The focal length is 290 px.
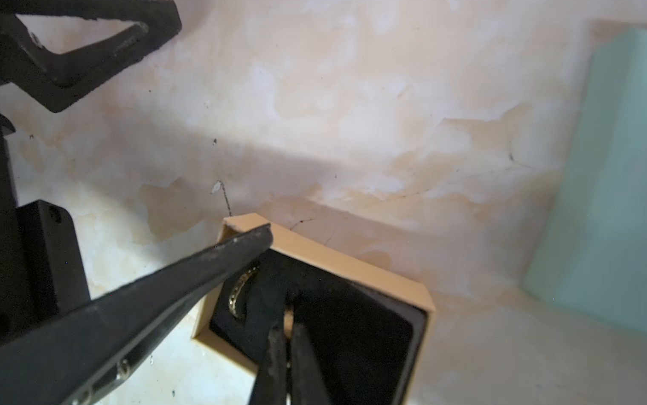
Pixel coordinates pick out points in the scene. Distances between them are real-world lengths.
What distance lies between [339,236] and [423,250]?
0.108ft

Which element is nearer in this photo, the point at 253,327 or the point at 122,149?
the point at 253,327

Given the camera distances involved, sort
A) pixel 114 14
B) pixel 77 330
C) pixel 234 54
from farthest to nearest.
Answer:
pixel 234 54 → pixel 114 14 → pixel 77 330

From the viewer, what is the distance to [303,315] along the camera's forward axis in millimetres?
107

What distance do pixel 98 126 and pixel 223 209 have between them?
0.096 metres

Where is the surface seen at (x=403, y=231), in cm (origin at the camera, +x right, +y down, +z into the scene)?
(3.1, 1.0, 12.1)

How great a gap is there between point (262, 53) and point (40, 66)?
95 mm

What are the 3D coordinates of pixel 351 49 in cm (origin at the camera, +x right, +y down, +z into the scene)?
(1.2, -6.2, 12.3)

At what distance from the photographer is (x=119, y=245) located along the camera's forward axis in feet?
0.492

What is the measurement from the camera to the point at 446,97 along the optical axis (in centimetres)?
11.6

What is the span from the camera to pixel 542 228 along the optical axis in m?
0.112

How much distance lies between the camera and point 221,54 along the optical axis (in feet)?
0.444

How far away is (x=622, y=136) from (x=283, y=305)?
11.5 centimetres

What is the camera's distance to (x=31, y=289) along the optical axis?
9.1 centimetres

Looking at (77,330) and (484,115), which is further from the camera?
(484,115)

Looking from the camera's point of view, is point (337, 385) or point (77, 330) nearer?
point (77, 330)

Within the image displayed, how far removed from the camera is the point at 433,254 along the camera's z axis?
11.9cm

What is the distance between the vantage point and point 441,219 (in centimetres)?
11.8

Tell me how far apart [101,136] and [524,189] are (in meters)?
0.208

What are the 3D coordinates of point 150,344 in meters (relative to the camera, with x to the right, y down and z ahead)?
(-0.061, 0.046, 0.097)

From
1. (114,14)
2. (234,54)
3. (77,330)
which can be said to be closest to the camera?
(77,330)

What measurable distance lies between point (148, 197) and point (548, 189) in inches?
6.95

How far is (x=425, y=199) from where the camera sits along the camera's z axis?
11.9 cm
